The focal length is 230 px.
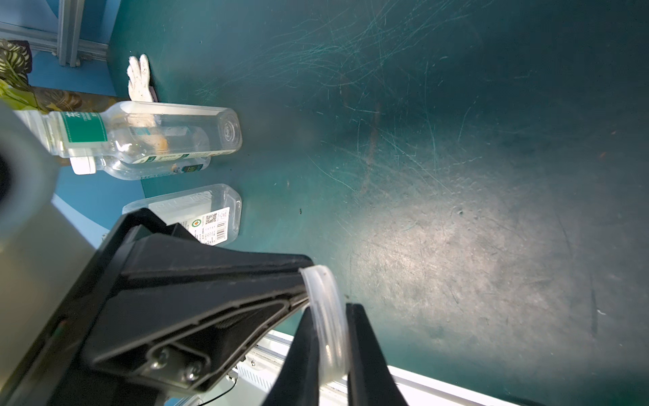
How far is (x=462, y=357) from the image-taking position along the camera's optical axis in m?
0.203

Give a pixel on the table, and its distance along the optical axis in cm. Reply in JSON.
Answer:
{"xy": [456, 176], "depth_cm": 18.1}

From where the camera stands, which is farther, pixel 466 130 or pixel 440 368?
pixel 440 368

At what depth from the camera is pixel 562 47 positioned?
13.7 centimetres

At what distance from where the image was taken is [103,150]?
234mm

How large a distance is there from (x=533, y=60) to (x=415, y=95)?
7.3 cm

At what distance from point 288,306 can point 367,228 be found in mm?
153

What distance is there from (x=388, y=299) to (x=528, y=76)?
0.684 feet

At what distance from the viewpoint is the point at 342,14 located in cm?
21.5

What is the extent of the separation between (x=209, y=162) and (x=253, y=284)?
0.371 metres

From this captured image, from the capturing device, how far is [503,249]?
0.562ft

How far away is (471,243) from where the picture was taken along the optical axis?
183 millimetres

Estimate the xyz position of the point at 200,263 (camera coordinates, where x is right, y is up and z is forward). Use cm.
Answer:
(-5.1, -2.8, 9.3)

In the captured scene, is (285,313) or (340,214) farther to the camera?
(340,214)

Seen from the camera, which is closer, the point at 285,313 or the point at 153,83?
the point at 285,313

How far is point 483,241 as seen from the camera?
0.178 meters

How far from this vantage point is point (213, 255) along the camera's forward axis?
0.096m

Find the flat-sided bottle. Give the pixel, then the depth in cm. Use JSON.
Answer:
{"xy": [179, 133], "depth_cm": 27.7}

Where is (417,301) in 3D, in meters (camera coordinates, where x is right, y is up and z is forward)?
(0.090, -0.100, 0.219)
